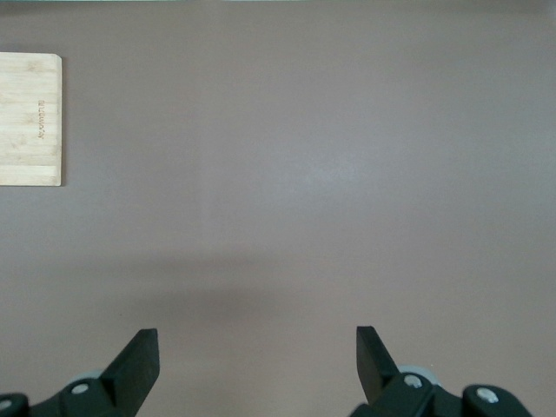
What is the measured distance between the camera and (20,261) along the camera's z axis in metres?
0.62

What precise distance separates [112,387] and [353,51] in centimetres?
65.8

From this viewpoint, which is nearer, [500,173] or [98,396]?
[98,396]

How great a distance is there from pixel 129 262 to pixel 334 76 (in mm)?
521

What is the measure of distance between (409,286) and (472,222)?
171 millimetres

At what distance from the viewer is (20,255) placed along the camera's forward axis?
0.62 m

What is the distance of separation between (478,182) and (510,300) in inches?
9.28

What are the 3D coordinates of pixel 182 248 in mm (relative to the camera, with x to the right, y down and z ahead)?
(-184, 73, 631)

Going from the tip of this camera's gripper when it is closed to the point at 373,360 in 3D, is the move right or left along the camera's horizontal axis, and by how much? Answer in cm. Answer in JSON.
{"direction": "right", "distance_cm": 4.6}

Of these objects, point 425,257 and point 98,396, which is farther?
point 425,257

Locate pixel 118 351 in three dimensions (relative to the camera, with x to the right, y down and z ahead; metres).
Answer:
(-0.306, 0.268, 0.631)

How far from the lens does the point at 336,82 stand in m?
0.63

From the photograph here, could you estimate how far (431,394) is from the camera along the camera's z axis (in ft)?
0.33

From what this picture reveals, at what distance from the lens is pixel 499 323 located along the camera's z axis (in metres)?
0.64

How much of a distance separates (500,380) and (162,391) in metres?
0.65

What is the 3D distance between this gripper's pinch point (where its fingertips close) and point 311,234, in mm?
476

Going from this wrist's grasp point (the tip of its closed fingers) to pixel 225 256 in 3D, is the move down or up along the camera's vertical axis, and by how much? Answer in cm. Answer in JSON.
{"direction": "down", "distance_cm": 2.8}

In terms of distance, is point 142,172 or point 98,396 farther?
point 142,172

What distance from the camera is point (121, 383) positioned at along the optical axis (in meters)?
0.12

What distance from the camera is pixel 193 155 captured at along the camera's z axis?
2.061 ft

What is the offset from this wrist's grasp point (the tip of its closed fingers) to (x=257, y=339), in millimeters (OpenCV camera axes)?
(-32, 186, 472)

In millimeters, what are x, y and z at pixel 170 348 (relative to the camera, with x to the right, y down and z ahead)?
(-207, 263, 633)

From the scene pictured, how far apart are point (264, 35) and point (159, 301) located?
539 millimetres

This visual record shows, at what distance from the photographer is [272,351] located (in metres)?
0.64

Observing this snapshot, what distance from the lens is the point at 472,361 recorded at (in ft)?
2.11
